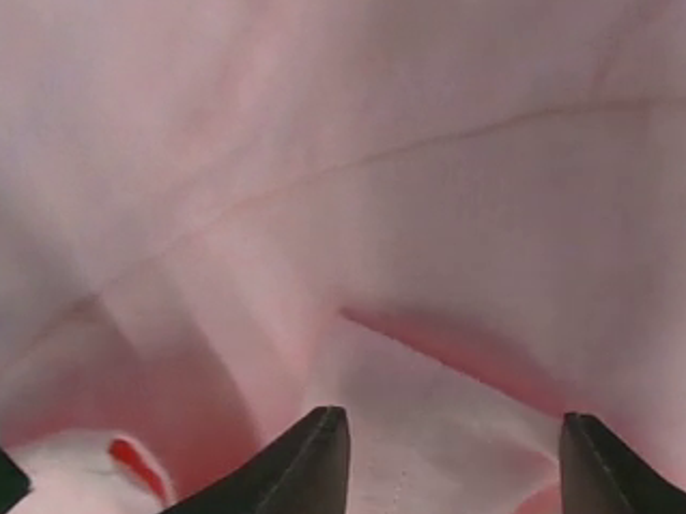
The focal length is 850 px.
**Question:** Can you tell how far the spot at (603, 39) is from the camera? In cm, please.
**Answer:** Its depth is about 13.5 cm.

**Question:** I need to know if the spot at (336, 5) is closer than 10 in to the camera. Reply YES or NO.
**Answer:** YES.

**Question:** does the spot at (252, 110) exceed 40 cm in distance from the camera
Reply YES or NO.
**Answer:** NO.

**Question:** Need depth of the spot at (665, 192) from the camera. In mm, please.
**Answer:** That's 139 mm.

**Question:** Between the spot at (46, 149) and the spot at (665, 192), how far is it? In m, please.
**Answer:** My estimate is 0.122 m.

